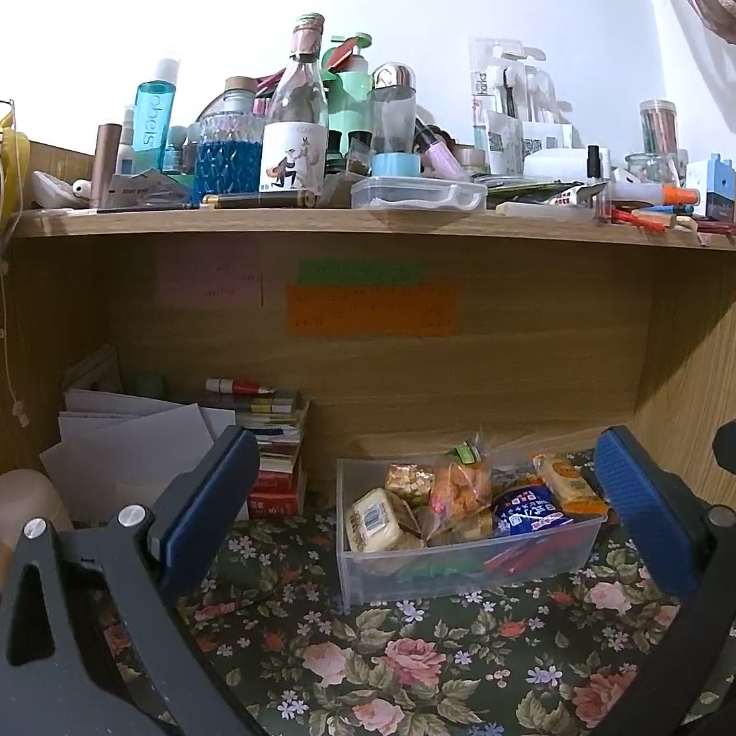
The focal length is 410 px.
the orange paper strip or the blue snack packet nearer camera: the blue snack packet
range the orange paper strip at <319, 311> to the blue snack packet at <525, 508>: 32.1 cm
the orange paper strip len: 20.9 cm
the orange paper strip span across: 5.9 cm
